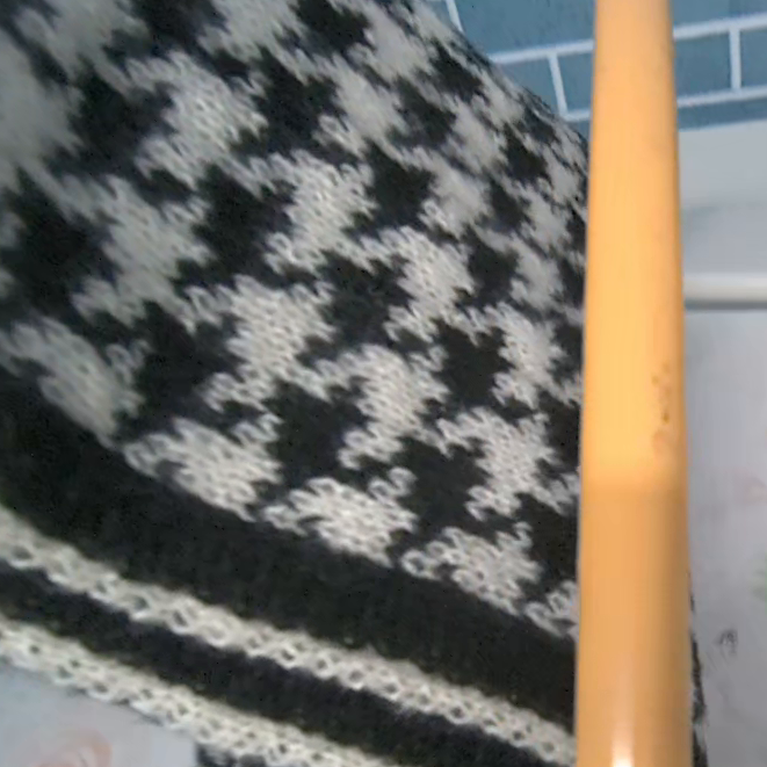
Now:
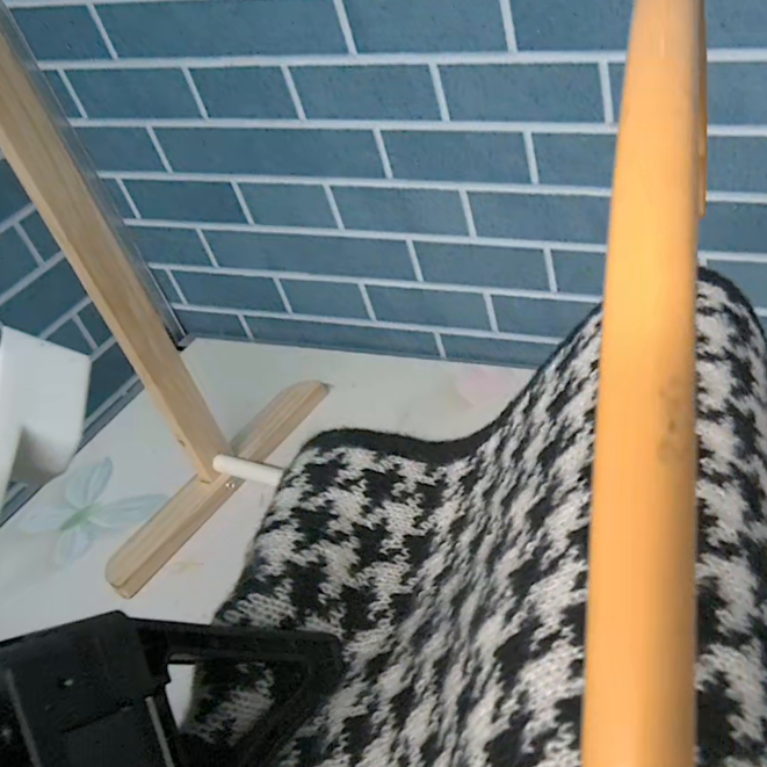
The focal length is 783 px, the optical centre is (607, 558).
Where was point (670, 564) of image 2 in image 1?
moved
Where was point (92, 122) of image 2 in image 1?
out of view
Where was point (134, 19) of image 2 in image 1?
out of view
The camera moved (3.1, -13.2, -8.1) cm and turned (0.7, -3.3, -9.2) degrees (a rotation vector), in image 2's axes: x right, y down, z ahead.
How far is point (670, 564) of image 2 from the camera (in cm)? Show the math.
In image 1: it moved, so can't triangulate
Depth ≈ 7.6 cm
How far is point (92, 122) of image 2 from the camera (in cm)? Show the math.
In image 1: out of view, so can't triangulate
Depth ≈ 67.5 cm
